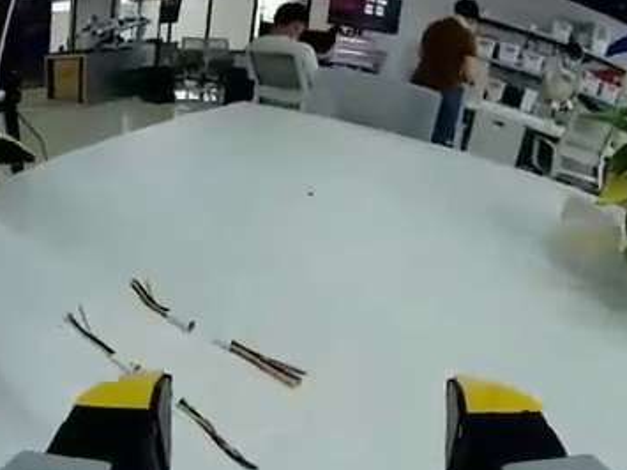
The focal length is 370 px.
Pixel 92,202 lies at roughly 18.7 inches from the camera.
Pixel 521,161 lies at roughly 103.1 inches from the camera.
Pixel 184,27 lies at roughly 214.6 inches from the camera.
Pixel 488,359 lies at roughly 12.6 inches from the camera.
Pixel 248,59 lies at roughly 88.8 inches from the camera.
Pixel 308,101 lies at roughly 47.4 inches from the camera.
